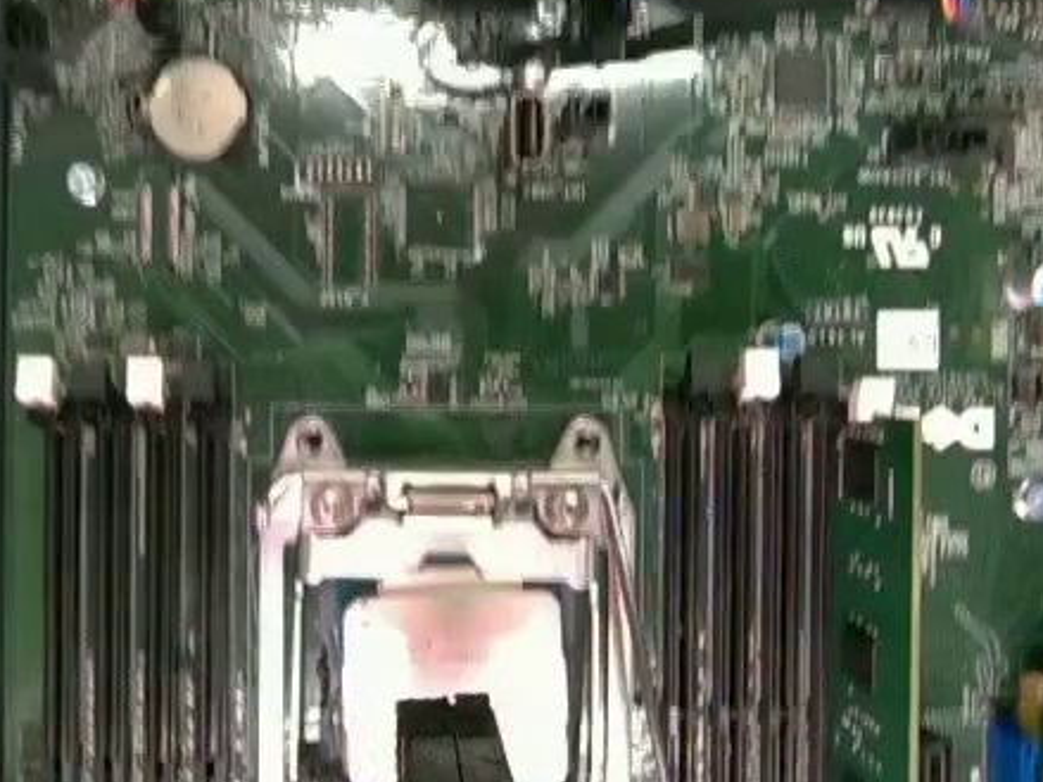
[request] In the camera view, which way is the white sticker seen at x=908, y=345 from the motherboard seen at x=680, y=402: left or right?
[reply] Right.
[request] I'm curious, is the white sticker narrower than 24 mm?
[reply] Yep.
